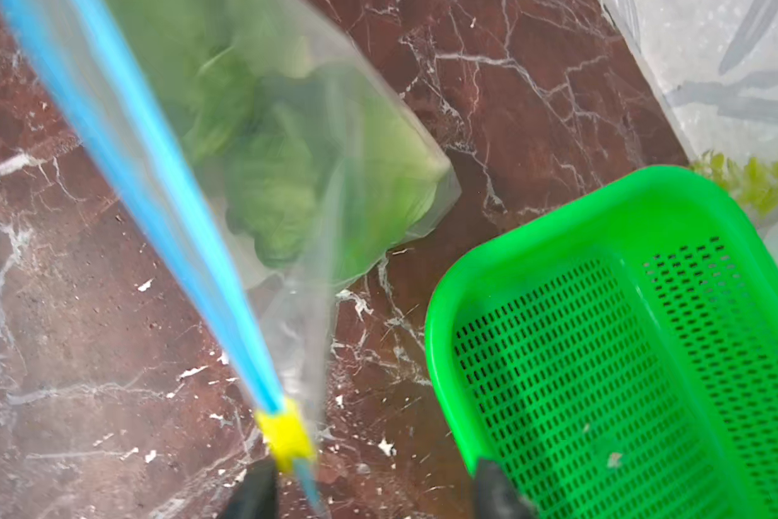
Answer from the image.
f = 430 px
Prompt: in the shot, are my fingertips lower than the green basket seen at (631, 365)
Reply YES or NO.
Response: YES

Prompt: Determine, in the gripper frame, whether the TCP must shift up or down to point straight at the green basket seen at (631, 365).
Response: down

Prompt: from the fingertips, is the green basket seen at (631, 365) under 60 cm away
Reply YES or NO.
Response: YES

